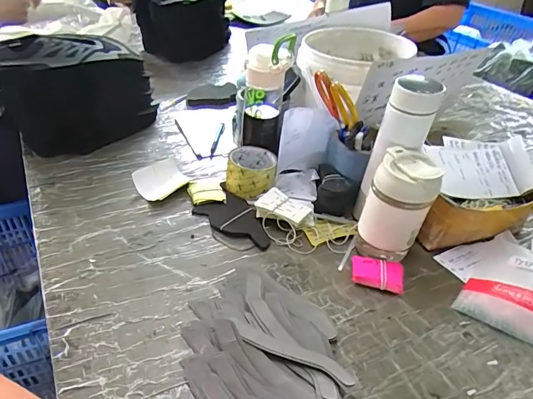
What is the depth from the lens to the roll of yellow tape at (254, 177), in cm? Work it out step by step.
Edge pixels: (250, 146), (250, 200)
Physical span across the line of sight ≈ 9.9 cm
Apparent span = 200 − 146 = 54 px
Focal length ≈ 400 px
Distance from the camera = focal length × physical span ÷ apparent span = 400 × 9.9 ÷ 54 = 73.3 cm
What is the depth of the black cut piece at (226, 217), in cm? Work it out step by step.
Edge pixels: (205, 203), (265, 250)
Physical span across the line of sight ≈ 12.9 cm
Apparent span = √((265 − 205)² + (250 − 203)²) = 76 px
Distance from the camera = focal length × physical span ÷ apparent span = 400 × 12.9 ÷ 76 = 67.9 cm
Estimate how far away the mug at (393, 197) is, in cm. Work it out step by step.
Edge pixels: (418, 150), (380, 259)
Physical span across the line of sight ≈ 16.5 cm
Apparent span = √((418 − 380)² + (259 − 150)²) = 115 px
Distance from the camera = focal length × physical span ÷ apparent span = 400 × 16.5 ÷ 115 = 57.4 cm
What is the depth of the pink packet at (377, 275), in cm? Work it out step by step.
Edge pixels: (351, 270), (403, 279)
Physical span across the line of sight ≈ 7.6 cm
Apparent span = √((403 − 351)² + (279 − 270)²) = 53 px
Distance from the camera = focal length × physical span ÷ apparent span = 400 × 7.6 ÷ 53 = 57.4 cm
